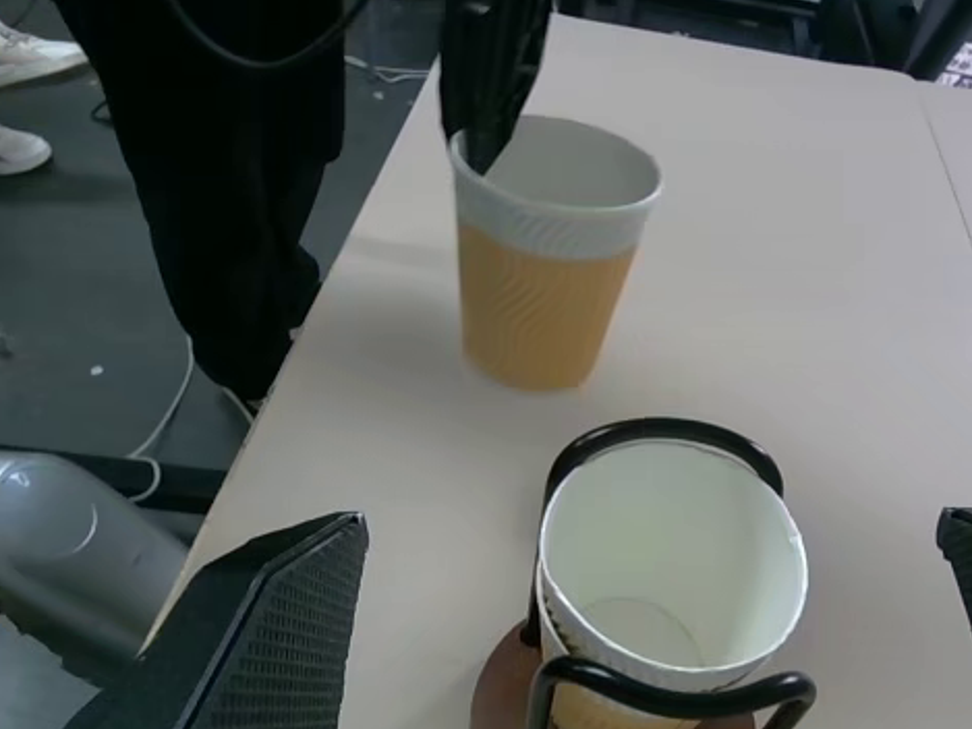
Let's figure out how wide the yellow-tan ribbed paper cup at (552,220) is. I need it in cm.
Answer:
6.4
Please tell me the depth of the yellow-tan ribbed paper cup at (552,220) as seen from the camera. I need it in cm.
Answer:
27.0
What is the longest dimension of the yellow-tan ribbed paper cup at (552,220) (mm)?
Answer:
108
